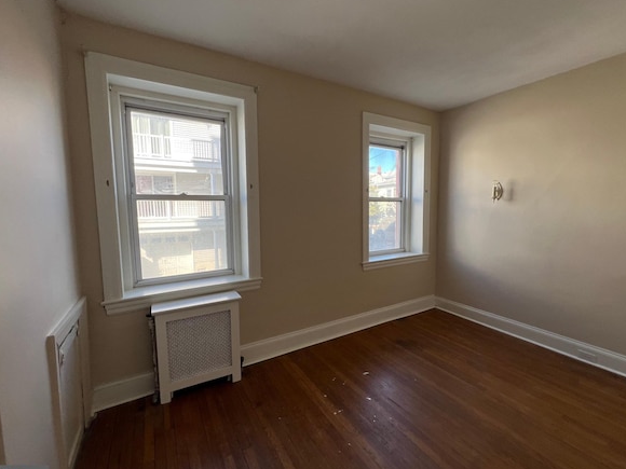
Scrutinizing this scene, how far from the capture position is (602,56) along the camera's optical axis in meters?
2.08

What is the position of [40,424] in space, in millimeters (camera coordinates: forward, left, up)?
(1032, 1061, -739)

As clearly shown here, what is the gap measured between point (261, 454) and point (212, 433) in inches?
13.6

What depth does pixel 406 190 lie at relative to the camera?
343 cm

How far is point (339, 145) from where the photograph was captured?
8.50 ft

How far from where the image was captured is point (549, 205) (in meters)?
2.48

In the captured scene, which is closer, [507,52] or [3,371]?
[3,371]

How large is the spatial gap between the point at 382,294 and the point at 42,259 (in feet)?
9.23

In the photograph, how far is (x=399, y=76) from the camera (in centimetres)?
239

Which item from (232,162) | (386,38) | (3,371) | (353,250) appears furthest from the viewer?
(353,250)

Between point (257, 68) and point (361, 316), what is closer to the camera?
point (257, 68)

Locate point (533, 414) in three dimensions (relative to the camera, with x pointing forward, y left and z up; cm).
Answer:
(173, -140, -115)

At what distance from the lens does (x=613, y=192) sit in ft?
7.00

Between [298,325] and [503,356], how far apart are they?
184cm

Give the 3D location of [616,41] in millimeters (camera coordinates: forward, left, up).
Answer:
(1894, -2110, 1344)

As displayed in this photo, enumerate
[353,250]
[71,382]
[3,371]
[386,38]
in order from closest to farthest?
[3,371]
[71,382]
[386,38]
[353,250]

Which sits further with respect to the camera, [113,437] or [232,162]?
[232,162]

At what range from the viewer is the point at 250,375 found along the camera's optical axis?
212 cm

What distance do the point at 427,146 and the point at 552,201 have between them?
1.36 m

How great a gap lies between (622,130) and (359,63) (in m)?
2.06

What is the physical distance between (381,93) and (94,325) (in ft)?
10.3

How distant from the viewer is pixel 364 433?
5.20ft

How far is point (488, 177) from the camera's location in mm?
2905
